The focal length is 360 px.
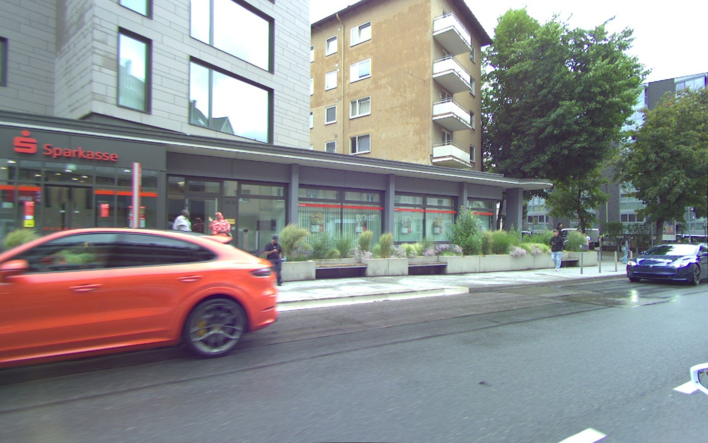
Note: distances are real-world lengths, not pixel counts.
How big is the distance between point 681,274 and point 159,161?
18433 mm

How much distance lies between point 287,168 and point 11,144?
872 cm

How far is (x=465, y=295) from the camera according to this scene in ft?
31.4

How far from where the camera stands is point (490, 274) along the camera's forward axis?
547 inches

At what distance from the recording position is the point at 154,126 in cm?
1318

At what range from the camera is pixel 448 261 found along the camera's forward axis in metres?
14.9

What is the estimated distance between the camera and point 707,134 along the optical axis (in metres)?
24.7

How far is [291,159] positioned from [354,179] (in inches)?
131

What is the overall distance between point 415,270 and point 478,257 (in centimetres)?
311

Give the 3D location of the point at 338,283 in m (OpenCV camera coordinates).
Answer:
(-0.52, 1.62, 10.32)

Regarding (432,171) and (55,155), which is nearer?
(55,155)

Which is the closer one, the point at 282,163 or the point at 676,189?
the point at 282,163

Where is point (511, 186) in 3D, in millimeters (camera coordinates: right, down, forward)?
(9976, -2348, 23424)

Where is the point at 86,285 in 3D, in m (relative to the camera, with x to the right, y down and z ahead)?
(-2.98, 0.65, 4.01)

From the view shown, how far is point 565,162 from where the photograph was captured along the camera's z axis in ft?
89.9

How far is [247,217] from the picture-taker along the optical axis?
1760 cm

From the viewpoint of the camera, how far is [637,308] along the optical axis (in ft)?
25.3

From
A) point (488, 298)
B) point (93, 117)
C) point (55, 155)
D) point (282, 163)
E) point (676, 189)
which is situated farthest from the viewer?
point (676, 189)

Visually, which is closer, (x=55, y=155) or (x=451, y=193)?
(x=55, y=155)

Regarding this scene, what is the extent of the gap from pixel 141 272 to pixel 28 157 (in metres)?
10.4

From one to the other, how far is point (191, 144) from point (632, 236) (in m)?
38.1

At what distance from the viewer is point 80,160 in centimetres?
1130

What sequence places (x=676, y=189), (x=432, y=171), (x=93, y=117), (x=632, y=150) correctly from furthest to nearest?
(x=632, y=150) → (x=676, y=189) → (x=432, y=171) → (x=93, y=117)
